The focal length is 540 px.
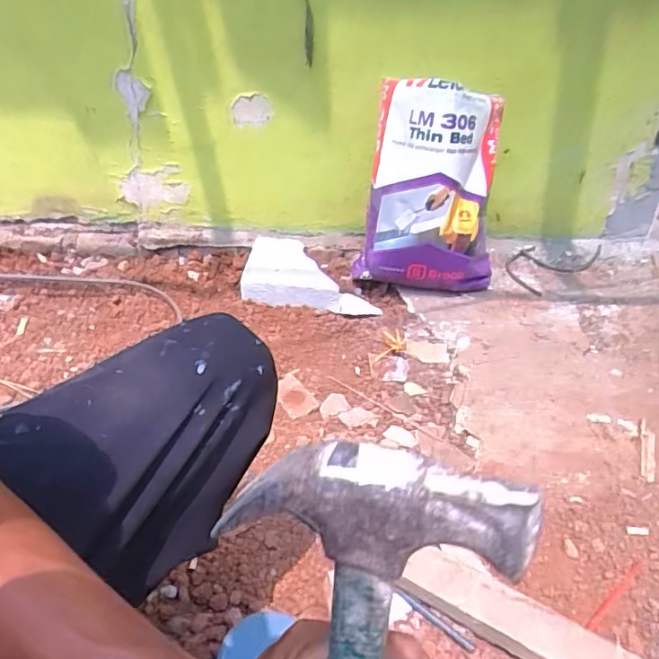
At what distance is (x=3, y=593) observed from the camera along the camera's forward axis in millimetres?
257

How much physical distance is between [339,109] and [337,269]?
40.2 centimetres

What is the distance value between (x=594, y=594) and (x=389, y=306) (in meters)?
0.73

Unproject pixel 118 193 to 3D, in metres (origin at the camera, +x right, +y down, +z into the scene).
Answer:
(-0.566, -0.364, 1.433)

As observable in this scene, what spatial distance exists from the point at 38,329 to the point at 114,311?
0.16 metres

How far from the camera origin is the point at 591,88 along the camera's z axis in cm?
124.5

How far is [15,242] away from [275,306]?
0.78m

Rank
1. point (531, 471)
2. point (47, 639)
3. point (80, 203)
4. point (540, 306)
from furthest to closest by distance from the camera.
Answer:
point (80, 203) → point (540, 306) → point (531, 471) → point (47, 639)

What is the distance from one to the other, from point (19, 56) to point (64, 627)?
4.606 feet

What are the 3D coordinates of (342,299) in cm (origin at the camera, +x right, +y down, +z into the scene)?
(3.1, -7.1, 126.5)

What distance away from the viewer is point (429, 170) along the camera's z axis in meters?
1.13

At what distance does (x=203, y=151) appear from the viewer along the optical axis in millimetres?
1386

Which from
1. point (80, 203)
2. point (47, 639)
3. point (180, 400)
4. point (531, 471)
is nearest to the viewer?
point (47, 639)

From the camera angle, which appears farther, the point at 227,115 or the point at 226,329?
the point at 227,115

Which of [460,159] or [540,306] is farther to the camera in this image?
[540,306]

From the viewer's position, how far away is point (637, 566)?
0.72 metres

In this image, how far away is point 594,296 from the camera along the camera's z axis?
130.3 cm

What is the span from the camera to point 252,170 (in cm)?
139.5

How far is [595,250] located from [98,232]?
136.0cm

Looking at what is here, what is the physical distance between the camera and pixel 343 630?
0.18 meters

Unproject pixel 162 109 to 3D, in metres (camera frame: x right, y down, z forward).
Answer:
(-0.411, -0.539, 1.314)

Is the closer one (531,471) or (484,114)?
(531,471)

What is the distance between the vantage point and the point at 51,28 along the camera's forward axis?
122.3 centimetres
